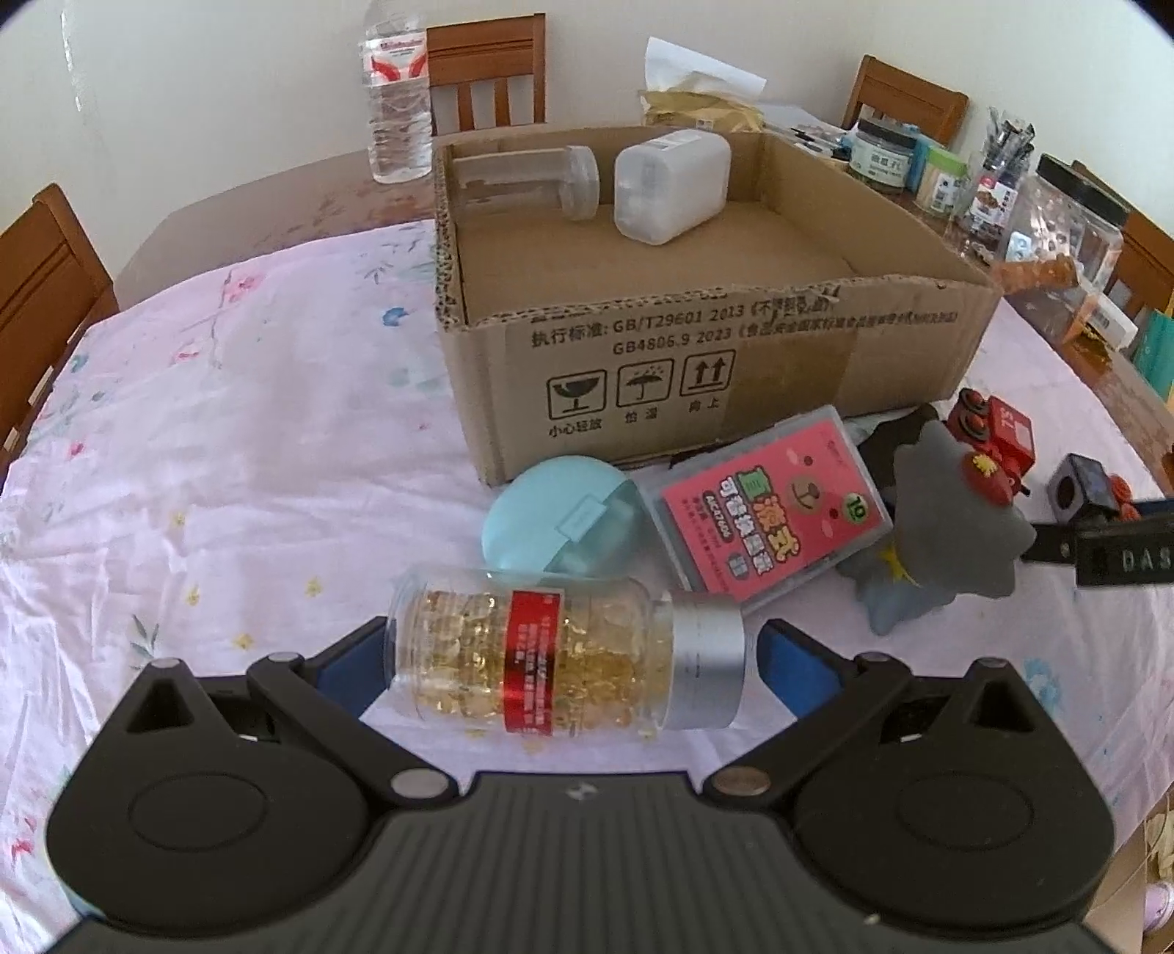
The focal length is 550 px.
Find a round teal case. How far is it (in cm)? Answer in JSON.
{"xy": [572, 514], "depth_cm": 17.7}
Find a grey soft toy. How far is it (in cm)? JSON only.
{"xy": [960, 534], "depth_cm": 13.2}
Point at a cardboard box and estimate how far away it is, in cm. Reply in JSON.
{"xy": [585, 339], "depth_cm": 16.2}
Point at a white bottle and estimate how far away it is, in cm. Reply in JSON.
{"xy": [670, 180], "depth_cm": 27.3}
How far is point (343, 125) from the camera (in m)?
0.939
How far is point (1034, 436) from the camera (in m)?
0.239
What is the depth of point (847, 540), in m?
0.179
